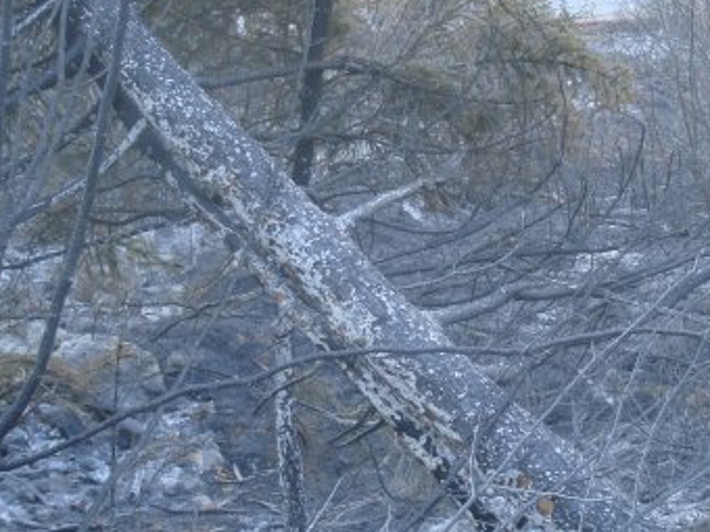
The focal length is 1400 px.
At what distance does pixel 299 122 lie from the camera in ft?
21.7

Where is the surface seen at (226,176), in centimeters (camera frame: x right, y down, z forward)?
(-42, -30, 464)

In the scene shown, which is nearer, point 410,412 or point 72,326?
point 410,412

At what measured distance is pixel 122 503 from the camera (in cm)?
715

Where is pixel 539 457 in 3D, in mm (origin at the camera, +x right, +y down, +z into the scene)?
(559, 580, 4196)

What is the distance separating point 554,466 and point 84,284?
341 cm

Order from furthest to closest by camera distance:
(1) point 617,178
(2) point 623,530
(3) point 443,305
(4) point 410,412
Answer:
(1) point 617,178, (3) point 443,305, (4) point 410,412, (2) point 623,530

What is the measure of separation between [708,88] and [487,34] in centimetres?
342

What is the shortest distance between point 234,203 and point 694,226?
8.25ft

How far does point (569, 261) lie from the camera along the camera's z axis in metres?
6.87

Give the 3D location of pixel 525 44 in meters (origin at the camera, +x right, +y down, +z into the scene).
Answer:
(0.84, -1.09, 6.86)

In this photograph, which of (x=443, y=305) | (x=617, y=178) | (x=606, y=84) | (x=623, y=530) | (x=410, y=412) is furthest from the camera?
(x=617, y=178)

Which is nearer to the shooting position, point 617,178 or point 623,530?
point 623,530

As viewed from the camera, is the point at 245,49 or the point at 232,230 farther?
the point at 245,49

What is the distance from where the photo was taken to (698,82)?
9.64 m

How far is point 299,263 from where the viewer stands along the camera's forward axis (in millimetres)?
4583

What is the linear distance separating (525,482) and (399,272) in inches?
81.4

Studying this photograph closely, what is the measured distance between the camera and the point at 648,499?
4.82 m

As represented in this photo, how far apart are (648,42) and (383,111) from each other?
15.5 ft

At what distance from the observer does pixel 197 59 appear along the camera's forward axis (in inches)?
258

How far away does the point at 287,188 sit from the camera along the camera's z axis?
4.71 meters

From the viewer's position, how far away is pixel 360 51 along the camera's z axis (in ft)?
22.9

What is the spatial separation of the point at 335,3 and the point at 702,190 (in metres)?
2.66
